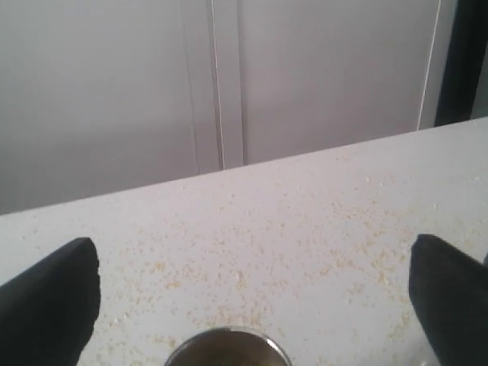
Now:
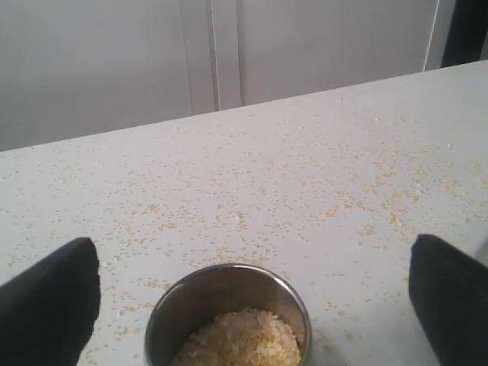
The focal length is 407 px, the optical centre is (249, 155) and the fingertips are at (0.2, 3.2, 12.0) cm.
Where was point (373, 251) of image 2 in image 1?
[361, 308]
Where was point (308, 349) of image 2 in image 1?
out of view
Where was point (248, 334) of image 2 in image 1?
out of view
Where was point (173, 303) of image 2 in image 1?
[179, 362]
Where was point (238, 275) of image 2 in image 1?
[235, 337]
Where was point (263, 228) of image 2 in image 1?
[261, 287]
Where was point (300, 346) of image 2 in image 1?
out of view
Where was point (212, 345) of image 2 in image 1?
out of view
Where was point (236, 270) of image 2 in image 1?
[234, 334]
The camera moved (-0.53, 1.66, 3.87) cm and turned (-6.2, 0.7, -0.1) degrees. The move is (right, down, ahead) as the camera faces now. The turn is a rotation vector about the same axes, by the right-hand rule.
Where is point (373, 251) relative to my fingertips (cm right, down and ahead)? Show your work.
Same point in image 1: (361, 308)
Lens distortion: small
With the camera's turn undone = (361, 308) rotated by (6.2, -0.7, 0.1) degrees = (352, 259)
Disparity in x = 352 - 373 = -21 px
Pixels from centre = 352 - 249 = 103 px
Depth = (focal length * move right - pixels from centre * move ahead) / disparity = (407 * (-0.53) - 103 * 3.87) / (-21) = (-215.71 - 398.61) / (-21) = -614.32 / (-21) = 29.3 cm
Right of the camera ≈ 8.8 cm
Down from the camera ≈ 6.8 cm
From the fingertips = (right, down, depth) - fingertips = (8.8, 6.8, 29.3) - (0.2, 3.2, 12.0) = (8.6, 3.6, 17.3) cm
Between the fingers? no
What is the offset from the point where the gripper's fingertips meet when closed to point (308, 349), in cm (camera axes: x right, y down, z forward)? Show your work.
Same point in image 1: out of view, so can't triangulate
Depth by eye ≈ 16.1 cm
Right of the camera = (x - centre x) * depth / focal length = (308 - 249) * 16.1 / 407 = 2.3 cm
Down from the camera = (y - centre y) * depth / focal length = (349 - 155) * 16.1 / 407 = 7.7 cm
From the fingertips = (right, down, depth) - fingertips = (2.3, 7.7, 16.1) - (0.2, 3.2, 12.0) = (2.1, 4.5, 4.1) cm
Between the fingers? no
